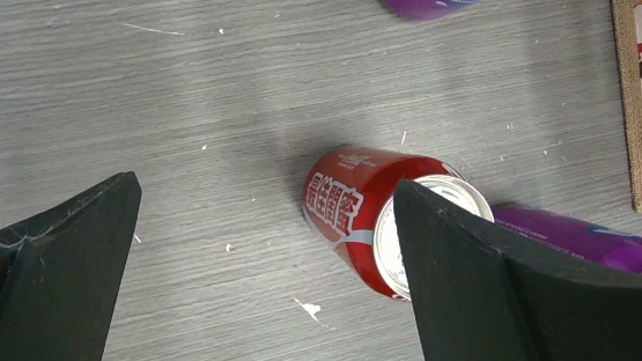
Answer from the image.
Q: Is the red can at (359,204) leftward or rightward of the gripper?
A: right
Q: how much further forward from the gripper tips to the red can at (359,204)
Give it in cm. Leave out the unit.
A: 1.7
